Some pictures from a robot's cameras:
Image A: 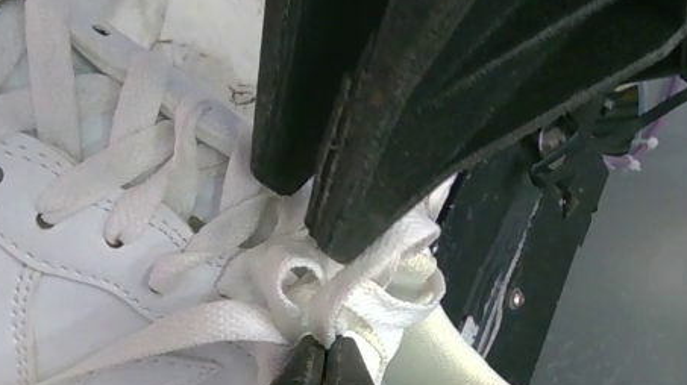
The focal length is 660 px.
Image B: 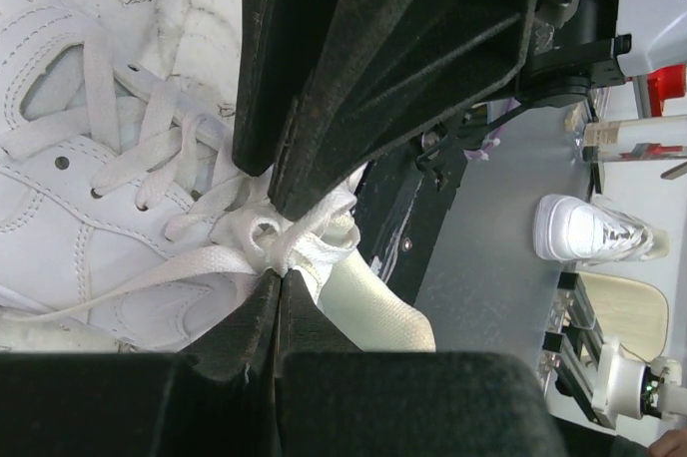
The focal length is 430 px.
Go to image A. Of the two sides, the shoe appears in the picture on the left.
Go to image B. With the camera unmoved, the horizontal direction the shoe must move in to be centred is right.
